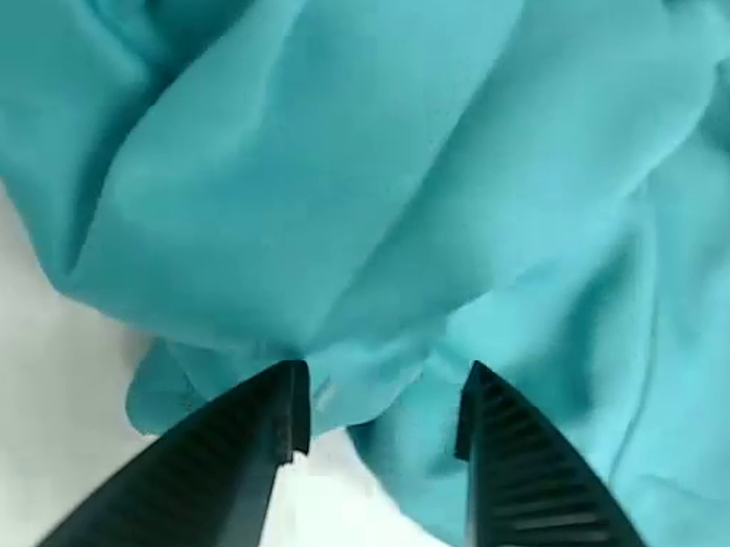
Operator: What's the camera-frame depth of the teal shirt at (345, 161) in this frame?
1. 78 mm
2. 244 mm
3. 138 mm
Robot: 3
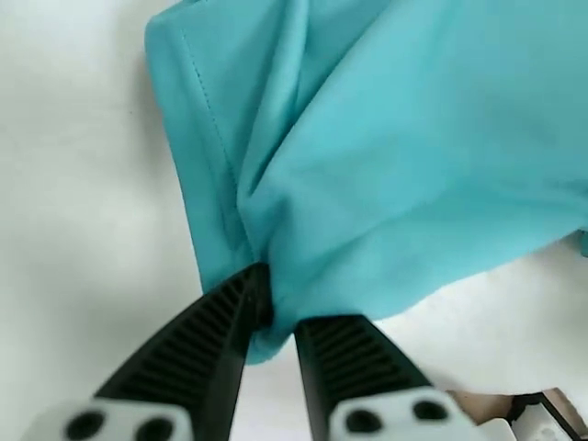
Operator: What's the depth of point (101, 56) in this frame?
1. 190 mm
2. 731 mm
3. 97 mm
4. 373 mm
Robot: 1
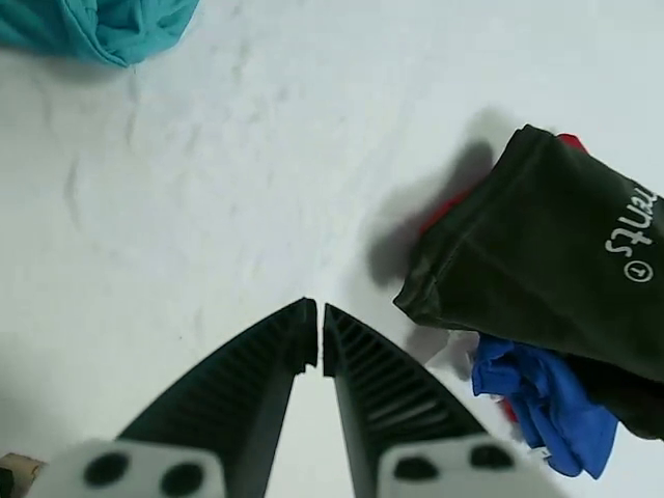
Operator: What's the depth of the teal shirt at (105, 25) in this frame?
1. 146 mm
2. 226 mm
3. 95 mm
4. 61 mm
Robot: 2
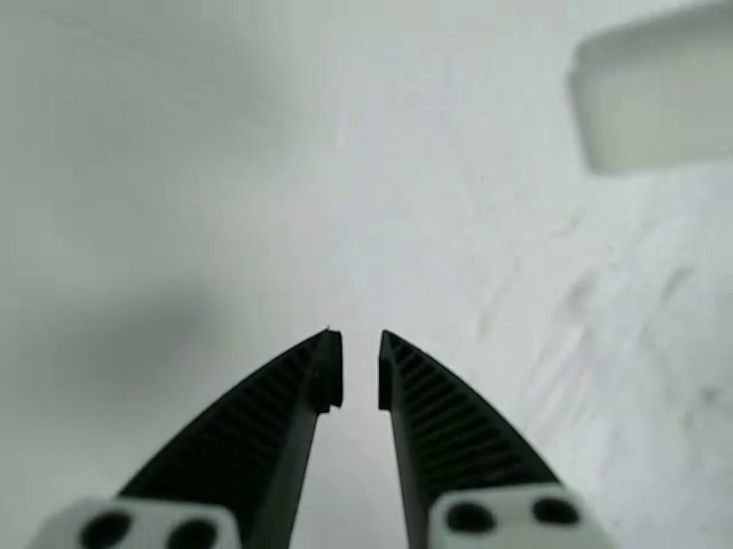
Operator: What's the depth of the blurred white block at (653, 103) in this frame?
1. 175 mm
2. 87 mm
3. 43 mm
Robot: 1
